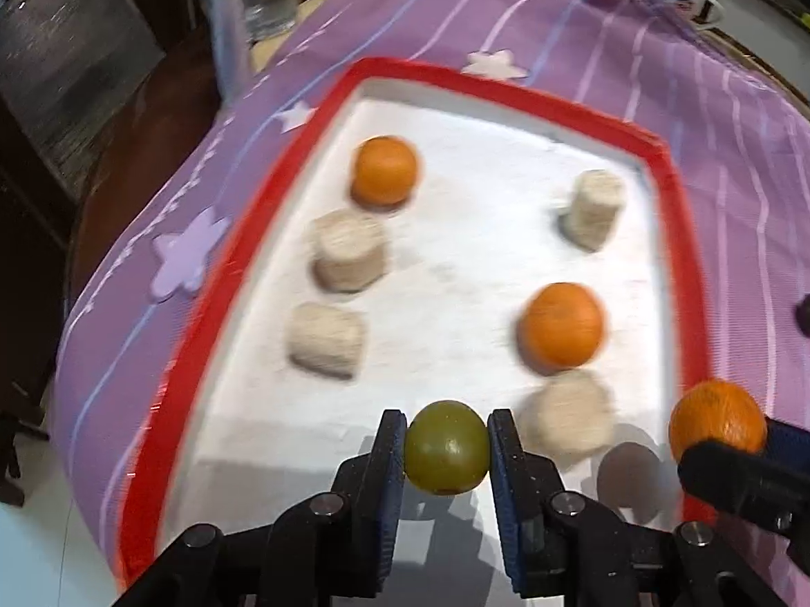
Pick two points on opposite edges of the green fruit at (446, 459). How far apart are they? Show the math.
True size ≈ 2.7 cm
Edges: (446, 400), (446, 495)
Size in pixels = 495 - 400 = 95 px
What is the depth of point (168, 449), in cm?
12.4
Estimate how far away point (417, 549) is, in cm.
13.7
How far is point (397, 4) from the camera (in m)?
0.300
